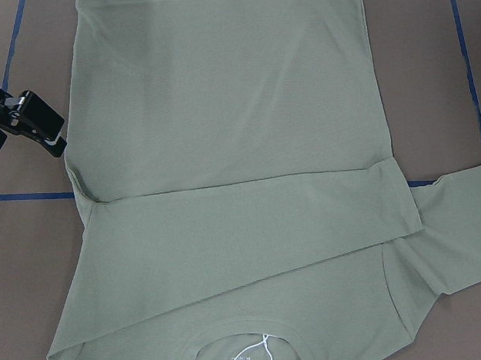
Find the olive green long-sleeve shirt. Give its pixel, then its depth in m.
(227, 167), 0.842 m
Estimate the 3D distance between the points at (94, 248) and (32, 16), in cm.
44.7
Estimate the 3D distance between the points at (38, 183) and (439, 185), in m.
0.623
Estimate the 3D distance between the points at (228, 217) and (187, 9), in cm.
39.4
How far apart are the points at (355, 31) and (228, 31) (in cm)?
23.0
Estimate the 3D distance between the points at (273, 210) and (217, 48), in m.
0.306
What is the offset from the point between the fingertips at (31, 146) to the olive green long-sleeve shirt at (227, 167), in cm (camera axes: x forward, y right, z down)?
19.4, 22.0, 4.3
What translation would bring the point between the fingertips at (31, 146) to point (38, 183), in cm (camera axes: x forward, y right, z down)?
17.2, -6.9, 6.6
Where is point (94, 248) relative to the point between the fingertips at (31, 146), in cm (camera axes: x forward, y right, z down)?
12.5, 3.3, 15.5
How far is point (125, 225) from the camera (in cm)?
79.5
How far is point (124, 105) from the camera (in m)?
0.882
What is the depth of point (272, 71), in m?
0.919
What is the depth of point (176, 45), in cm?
93.4
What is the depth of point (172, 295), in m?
0.757
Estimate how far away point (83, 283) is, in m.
0.751
